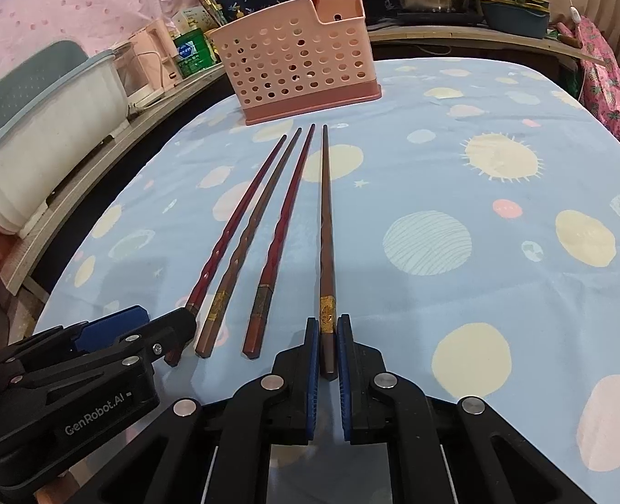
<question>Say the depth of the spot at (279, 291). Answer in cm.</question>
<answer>The depth is 15.3 cm.</answer>
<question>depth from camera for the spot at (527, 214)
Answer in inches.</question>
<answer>Approximately 5.2 in.</answer>
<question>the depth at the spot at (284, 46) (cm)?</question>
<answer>The spot at (284, 46) sits about 26.3 cm away.</answer>
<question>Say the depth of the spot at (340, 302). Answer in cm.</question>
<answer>The camera is 13.8 cm from the spot at (340, 302).</answer>
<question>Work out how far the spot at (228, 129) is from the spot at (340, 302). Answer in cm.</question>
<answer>Estimated: 33.3 cm.</answer>
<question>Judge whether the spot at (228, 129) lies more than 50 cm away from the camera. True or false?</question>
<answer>False</answer>
